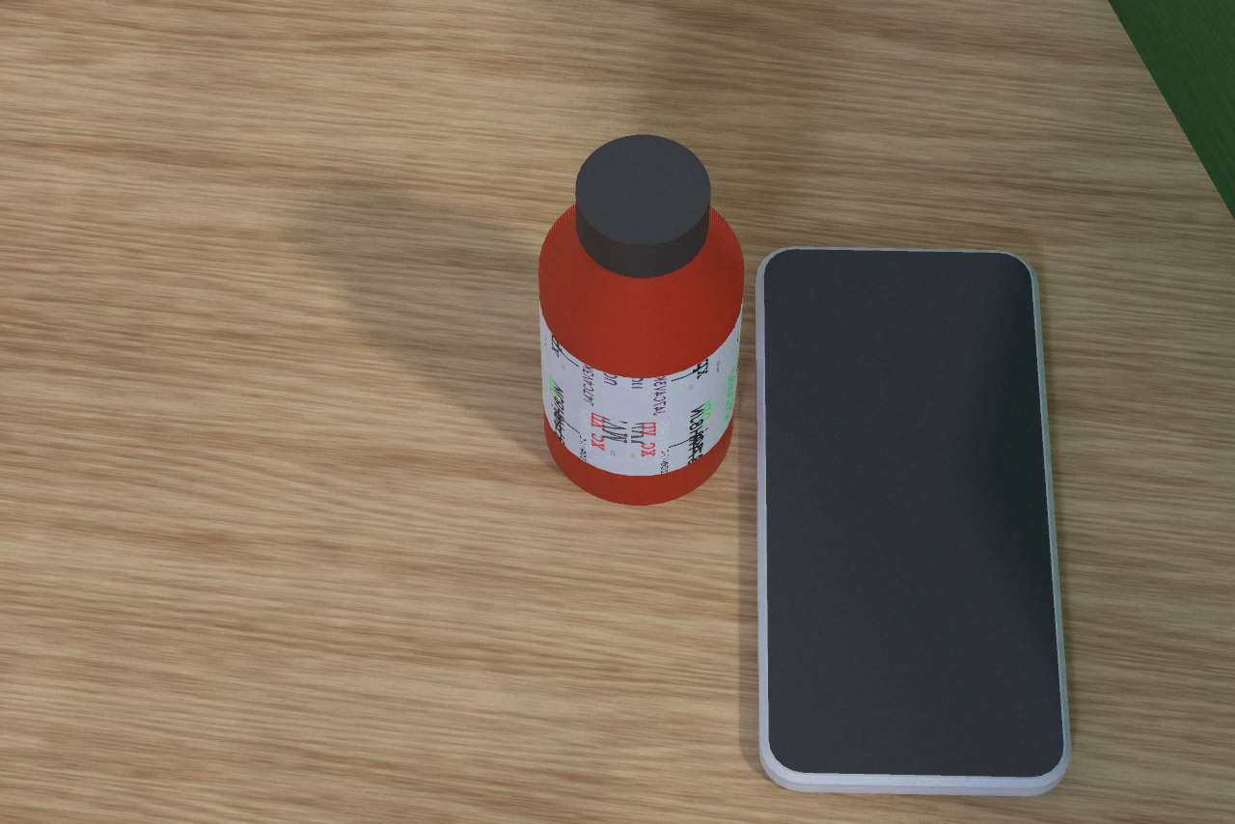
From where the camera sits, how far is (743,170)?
2.430ft

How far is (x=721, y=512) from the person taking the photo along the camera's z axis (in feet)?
2.254

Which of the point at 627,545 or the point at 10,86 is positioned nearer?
the point at 627,545

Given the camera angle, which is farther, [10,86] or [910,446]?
[10,86]

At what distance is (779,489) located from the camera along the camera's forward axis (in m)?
0.681

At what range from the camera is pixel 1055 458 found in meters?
0.695

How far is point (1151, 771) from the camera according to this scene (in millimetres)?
652

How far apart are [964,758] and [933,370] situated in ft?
0.348

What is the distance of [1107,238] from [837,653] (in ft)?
0.482

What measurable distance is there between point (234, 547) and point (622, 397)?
4.28 inches

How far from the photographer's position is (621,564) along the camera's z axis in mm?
679

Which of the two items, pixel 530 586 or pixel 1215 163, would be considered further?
pixel 1215 163

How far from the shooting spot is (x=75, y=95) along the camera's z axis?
0.753 metres

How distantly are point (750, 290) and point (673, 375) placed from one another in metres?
0.089

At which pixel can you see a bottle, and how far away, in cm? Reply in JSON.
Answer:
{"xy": [640, 325], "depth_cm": 62.4}

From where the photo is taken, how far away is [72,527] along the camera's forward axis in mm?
684

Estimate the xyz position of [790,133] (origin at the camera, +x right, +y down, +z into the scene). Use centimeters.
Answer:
(4.7, -7.5, 74.7)

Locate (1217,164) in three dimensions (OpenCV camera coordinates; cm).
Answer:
(15.8, -6.5, 73.3)
